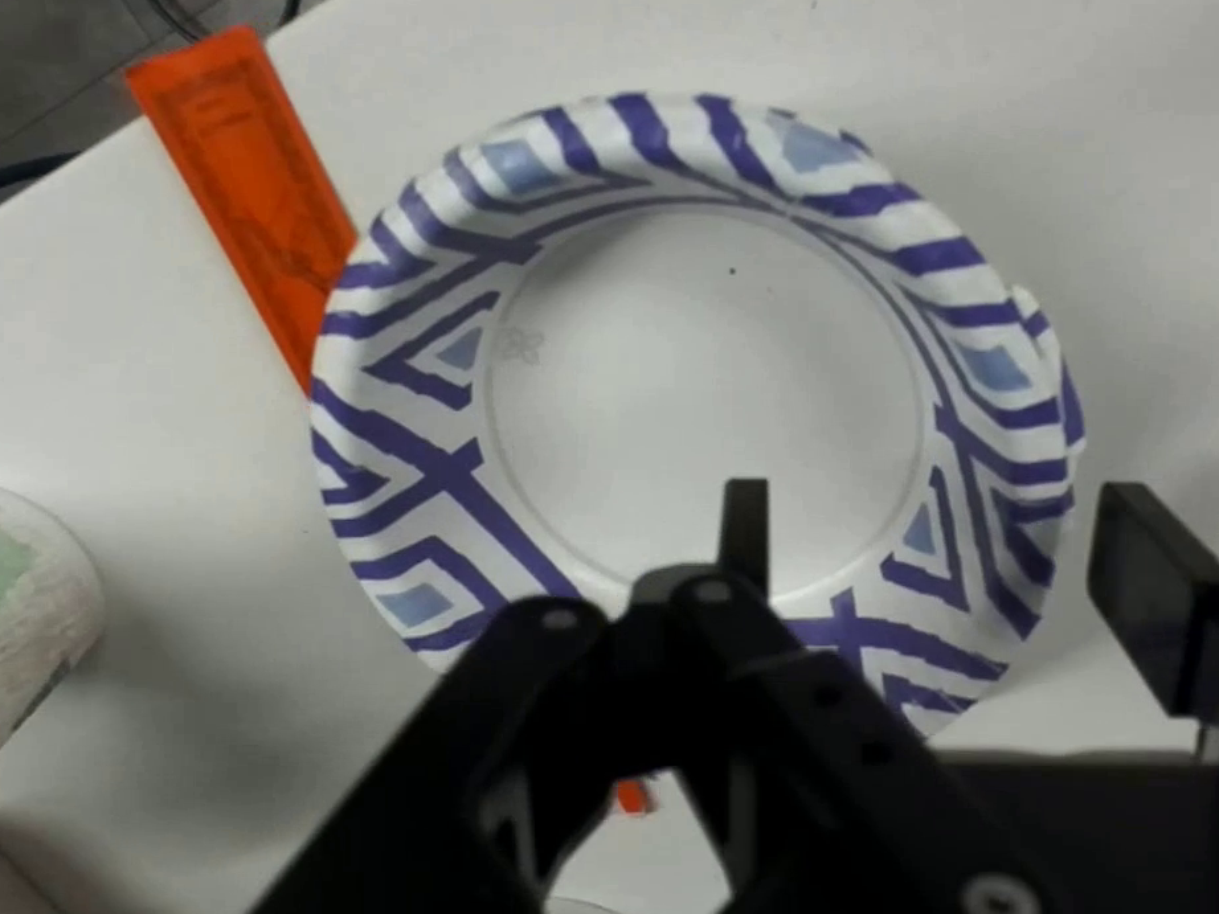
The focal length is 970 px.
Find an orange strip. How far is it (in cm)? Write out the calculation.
Location: (249, 185)
Opposite edges: (213, 233), (325, 169)
Size in pixels = sqrt((325 - 213)^2 + (233 - 169)^2) = 129 px
Physical size: about 2.9 cm
Depth = focal length * physical size / size in pixels = 970 * 2.9 / 129 = 21.8 cm
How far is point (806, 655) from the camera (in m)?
0.104
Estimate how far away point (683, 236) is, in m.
0.203
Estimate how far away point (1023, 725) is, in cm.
25.5
